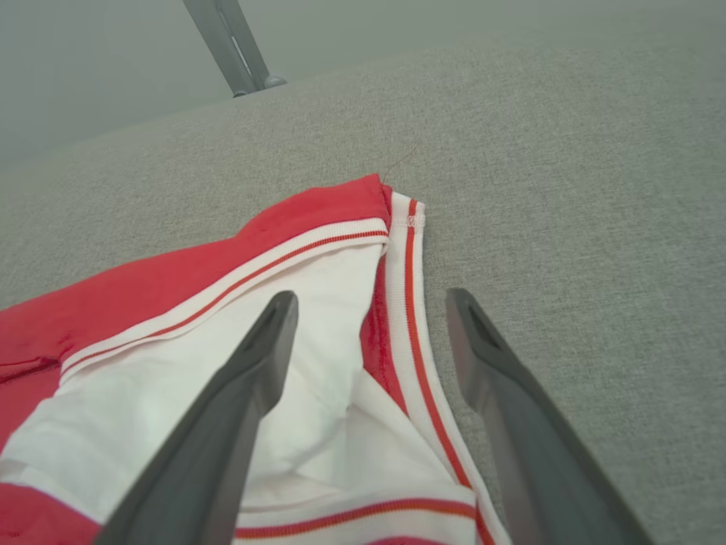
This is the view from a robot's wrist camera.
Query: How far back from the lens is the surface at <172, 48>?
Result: 579 millimetres
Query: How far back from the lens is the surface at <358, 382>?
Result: 138 millimetres
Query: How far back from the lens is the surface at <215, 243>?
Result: 205 millimetres
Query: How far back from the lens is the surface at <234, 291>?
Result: 177 millimetres
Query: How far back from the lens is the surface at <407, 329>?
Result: 156 millimetres
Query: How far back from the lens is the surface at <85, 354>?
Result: 176 millimetres
